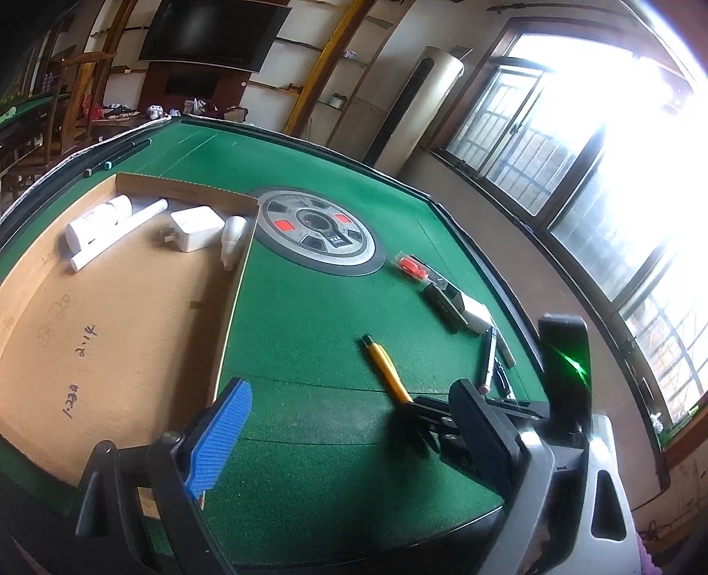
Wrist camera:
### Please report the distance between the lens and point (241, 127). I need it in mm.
590 mm or so.

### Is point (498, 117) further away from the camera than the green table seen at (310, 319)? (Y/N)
Y

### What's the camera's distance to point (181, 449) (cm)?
It's about 6.3 cm away.

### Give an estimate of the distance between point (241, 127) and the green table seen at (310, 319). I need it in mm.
They're about 665 mm apart.

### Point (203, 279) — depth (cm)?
Approximately 21.8 cm.

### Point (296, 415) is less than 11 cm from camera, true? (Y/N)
N

